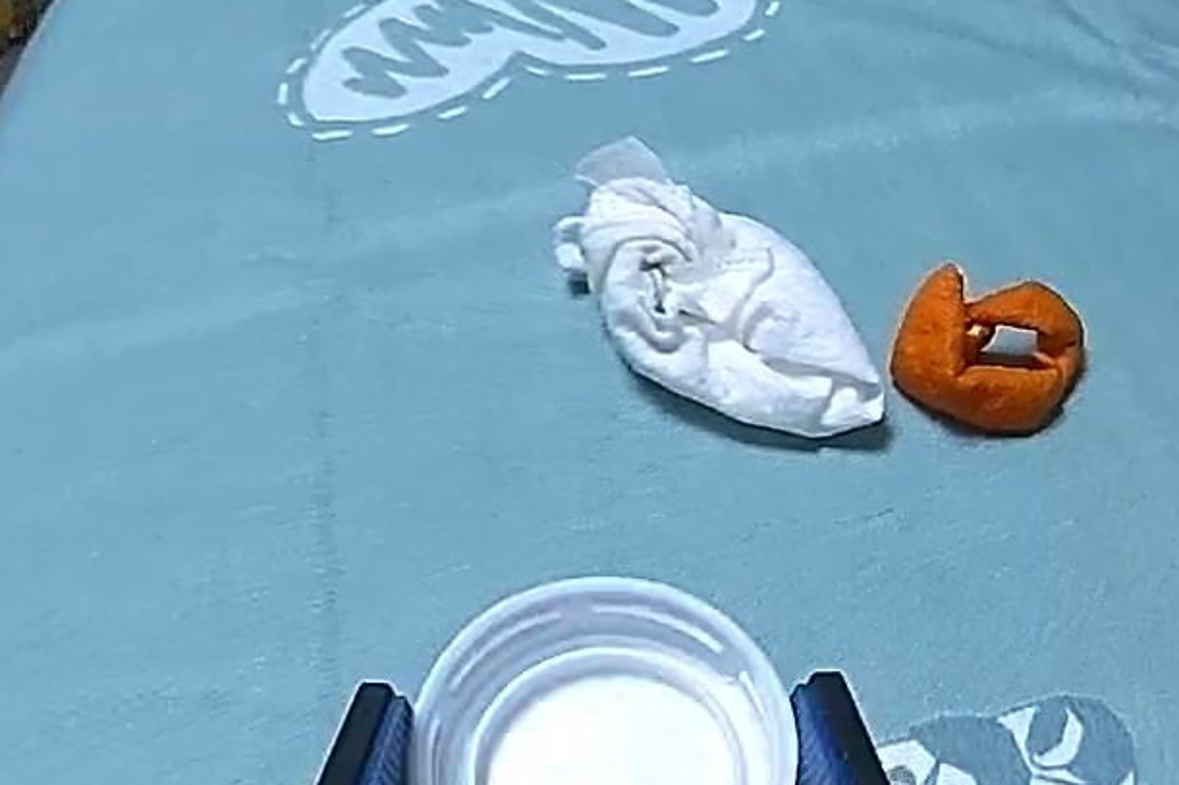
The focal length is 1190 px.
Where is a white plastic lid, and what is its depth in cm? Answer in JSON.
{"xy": [603, 782], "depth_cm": 12.3}
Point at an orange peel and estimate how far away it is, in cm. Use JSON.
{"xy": [992, 353], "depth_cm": 25.1}
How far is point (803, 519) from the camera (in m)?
0.234
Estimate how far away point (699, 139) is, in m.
0.333
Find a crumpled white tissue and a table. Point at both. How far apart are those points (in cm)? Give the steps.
Crumpled white tissue: at (728, 324), depth ≈ 24.9 cm
Table: at (217, 296), depth ≈ 30.9 cm
Gap across the image ≈ 13.1 cm
Depth gap = 30.9 − 24.9 = 6.0 cm
Total distance = √(gap across the image² + depth gap²) = √(13.1² + 6.0²) = 14.4 cm
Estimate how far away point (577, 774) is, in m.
0.123
